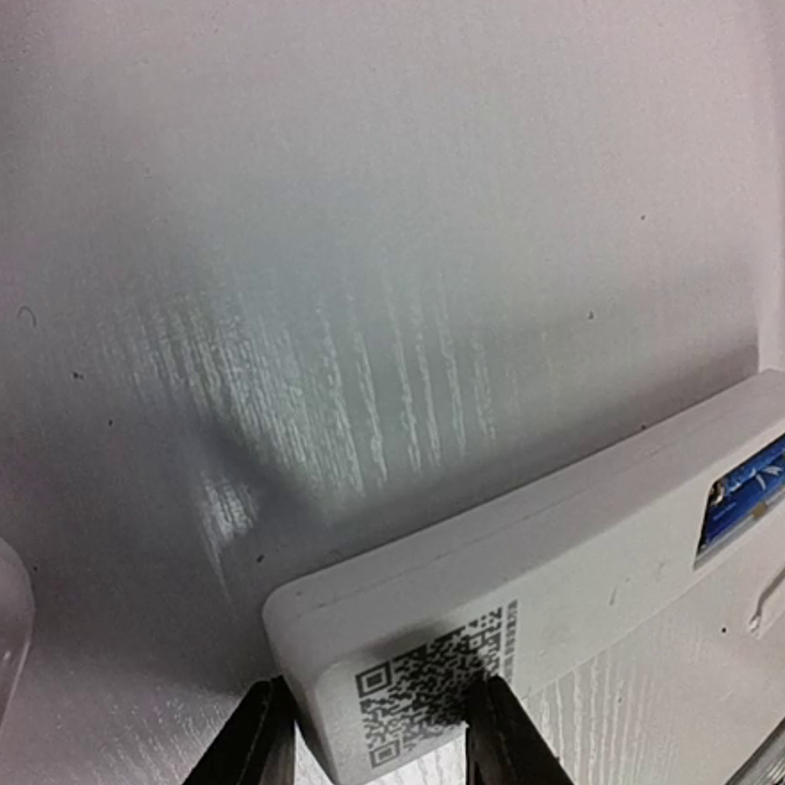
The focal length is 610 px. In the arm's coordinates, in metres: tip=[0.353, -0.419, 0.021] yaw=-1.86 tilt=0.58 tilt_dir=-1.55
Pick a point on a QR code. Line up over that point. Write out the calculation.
QR code: at (413, 693)
Where the gripper would land: (375, 710)
Gap right in the picture ~ 0.001 m
Gap up in the picture ~ 0.012 m
Picture right, in the arm's axes = (cos(yaw), sin(yaw)) = (cos(-1.86), sin(-1.86)) = (-0.285, -0.958)
Picture up, in the arm's axes = (-sin(yaw), cos(yaw)) = (0.958, -0.285)
Move = gap right * picture right + gap up * picture up = 0.001 * (-0.285, -0.958) + 0.012 * (0.958, -0.285) = (0.011, -0.004) m
Goal = tip + move = (0.353, -0.419) + (0.011, -0.004) = (0.364, -0.423) m
Distance to move = sqrt(0.011**2 + (-0.004)**2) = 0.012 m
Already lined up (within 0.02 m)? 0.012 < 0.02, so yes
